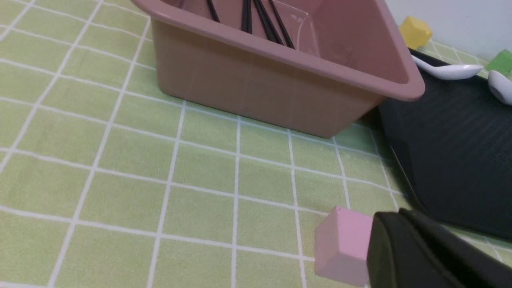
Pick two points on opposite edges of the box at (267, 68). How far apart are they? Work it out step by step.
True size ≈ 20.8 cm
Edges: (156, 68), (417, 68)
Size in the image = 417 − 156 = 261 px
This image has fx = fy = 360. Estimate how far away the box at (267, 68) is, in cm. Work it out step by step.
Distance from the camera = focal length × true size ÷ size in the image = 360 × 20.8 ÷ 261 = 28.7 cm
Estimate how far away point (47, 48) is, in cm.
28.7
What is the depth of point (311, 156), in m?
0.317
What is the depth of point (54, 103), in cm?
25.6
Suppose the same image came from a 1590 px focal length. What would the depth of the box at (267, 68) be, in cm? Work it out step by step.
Distance from the camera = focal length × true size ÷ size in the image = 1590 × 20.8 ÷ 261 = 126.7 cm
